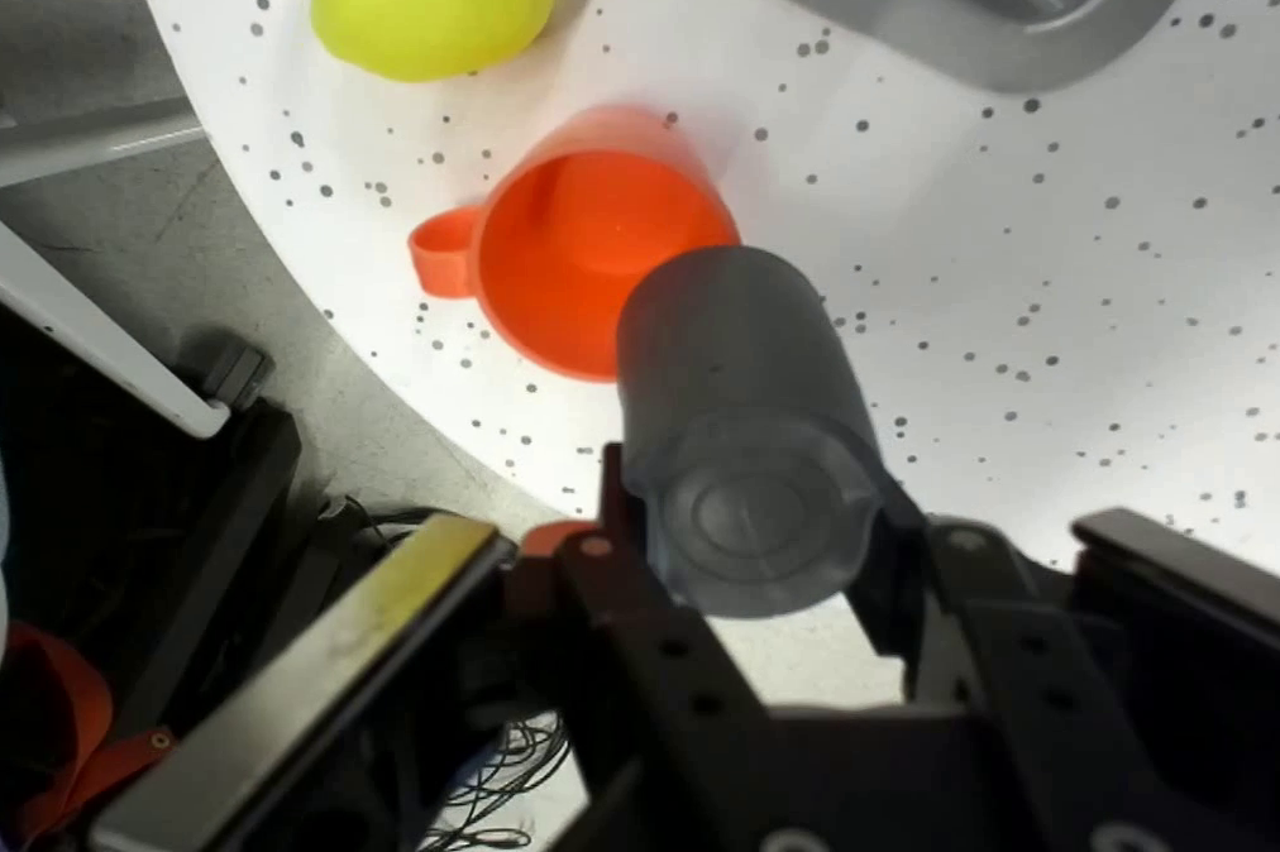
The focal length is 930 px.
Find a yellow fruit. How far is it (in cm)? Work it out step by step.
Location: (434, 6)
Opposite edges: (311, 12), (552, 12)
Apparent size = 552 - 311 = 241 px
Physical size ≈ 4.8 cm
Distance from the camera = focal length · physical size / apparent size = 930 · 4.8 / 241 = 18.5 cm
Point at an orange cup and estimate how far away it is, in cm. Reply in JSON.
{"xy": [588, 240], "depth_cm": 23.3}
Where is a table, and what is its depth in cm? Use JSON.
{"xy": [1044, 448], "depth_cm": 25.6}
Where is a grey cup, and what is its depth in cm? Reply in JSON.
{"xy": [731, 359], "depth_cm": 15.2}
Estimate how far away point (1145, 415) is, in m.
0.25
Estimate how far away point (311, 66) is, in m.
0.22
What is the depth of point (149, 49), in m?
0.79
